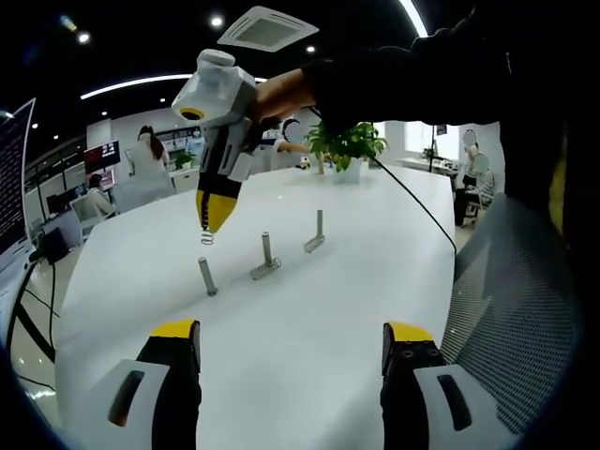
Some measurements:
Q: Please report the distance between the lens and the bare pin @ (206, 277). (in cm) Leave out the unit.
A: 24.6
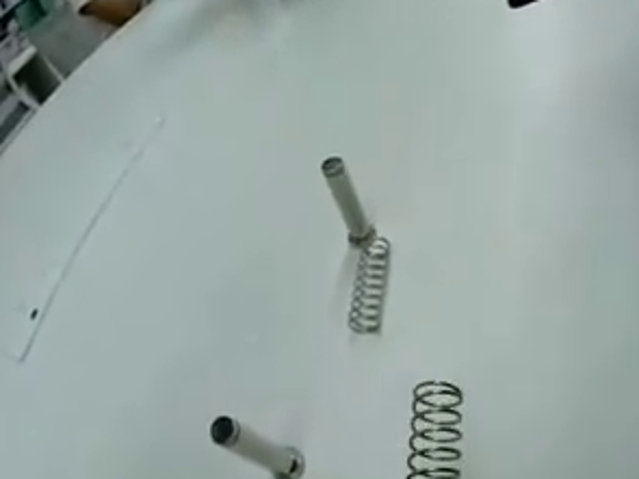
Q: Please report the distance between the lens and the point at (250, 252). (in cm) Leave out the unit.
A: 29.7
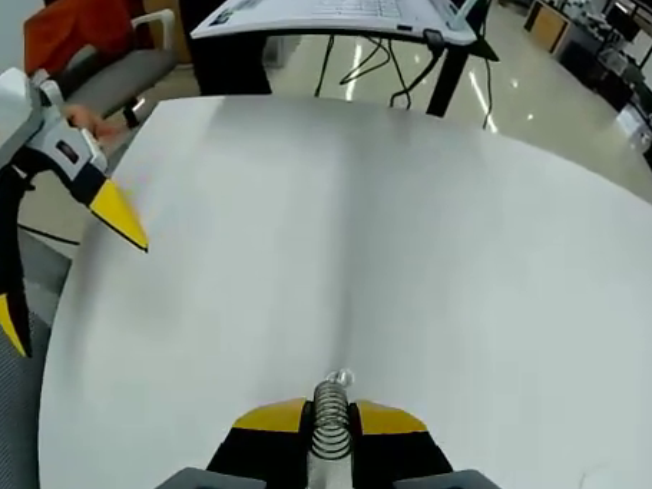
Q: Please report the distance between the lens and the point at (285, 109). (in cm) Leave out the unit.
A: 35.5
